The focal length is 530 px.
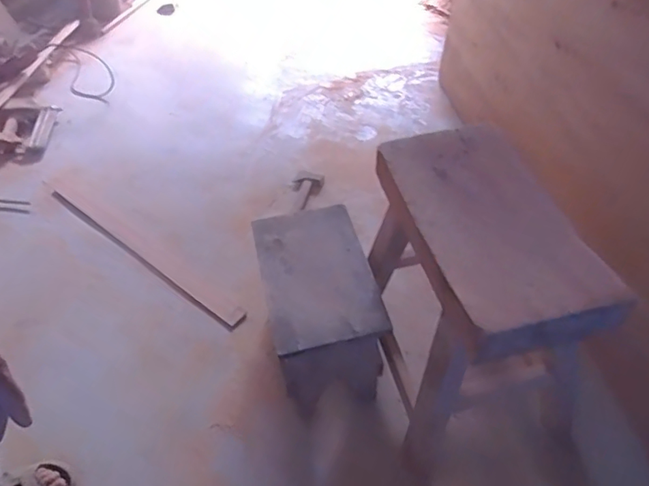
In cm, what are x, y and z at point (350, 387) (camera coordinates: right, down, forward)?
(5.6, 31.0, 112.7)

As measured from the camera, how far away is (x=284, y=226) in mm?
1168

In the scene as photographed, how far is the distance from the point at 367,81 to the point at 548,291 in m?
1.689

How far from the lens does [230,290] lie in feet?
4.480

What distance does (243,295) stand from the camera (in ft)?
4.413

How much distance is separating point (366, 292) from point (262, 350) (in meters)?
0.328

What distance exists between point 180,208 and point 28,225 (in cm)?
46.1

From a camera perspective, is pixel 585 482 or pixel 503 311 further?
pixel 585 482

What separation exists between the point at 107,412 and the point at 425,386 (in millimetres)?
767

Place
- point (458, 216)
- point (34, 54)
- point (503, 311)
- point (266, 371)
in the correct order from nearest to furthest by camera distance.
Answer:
point (503, 311), point (458, 216), point (266, 371), point (34, 54)

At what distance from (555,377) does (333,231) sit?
1.772 feet

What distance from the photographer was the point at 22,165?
6.142 ft

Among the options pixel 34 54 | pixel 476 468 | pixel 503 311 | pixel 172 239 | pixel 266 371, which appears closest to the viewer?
pixel 503 311

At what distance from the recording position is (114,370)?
1328 mm

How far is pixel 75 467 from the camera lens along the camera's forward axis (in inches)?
44.80

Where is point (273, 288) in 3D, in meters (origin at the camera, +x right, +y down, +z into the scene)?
(-0.101, 0.090, 1.041)

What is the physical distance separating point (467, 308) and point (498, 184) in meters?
0.327

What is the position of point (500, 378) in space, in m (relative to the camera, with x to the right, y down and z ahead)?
(0.344, 0.264, 1.025)

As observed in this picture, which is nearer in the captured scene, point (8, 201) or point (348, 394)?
point (348, 394)

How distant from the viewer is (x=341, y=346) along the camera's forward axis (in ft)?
3.713

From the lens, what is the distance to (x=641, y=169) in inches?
47.70

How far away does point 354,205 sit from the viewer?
5.373 feet

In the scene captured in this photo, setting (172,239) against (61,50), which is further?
(61,50)
